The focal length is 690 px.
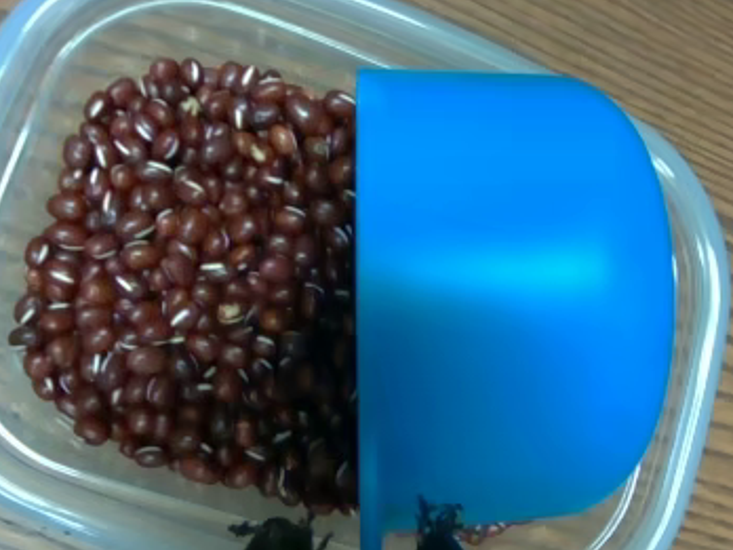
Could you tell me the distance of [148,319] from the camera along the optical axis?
14.1cm

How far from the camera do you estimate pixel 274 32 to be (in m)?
0.144

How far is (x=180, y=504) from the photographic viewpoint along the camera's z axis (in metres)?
0.126

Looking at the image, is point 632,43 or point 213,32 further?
point 632,43

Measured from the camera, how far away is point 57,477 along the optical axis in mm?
119

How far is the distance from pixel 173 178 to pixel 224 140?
14 millimetres

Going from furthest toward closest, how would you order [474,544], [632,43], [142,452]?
[632,43]
[474,544]
[142,452]

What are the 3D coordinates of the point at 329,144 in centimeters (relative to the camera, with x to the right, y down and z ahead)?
(-0.8, -3.0, 15.7)

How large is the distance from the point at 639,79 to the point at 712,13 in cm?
4.1

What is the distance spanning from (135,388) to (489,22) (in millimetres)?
162

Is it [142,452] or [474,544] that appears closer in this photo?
[142,452]

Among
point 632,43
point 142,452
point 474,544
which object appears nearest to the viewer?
point 142,452

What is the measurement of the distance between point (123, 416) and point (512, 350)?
84 millimetres

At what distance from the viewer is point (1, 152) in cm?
12.3

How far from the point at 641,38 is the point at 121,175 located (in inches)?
7.23

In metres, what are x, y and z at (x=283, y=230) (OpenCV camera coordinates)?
(-0.018, -0.010, 0.152)

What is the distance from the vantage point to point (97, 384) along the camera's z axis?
14.3 cm

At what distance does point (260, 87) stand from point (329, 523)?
0.099 meters

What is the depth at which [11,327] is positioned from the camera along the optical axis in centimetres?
14.2

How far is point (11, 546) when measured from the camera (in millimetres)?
176

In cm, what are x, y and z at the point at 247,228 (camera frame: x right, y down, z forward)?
(-2.5, -1.0, 14.8)

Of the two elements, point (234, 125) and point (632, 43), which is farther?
point (632, 43)

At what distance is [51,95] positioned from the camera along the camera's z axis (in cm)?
13.1
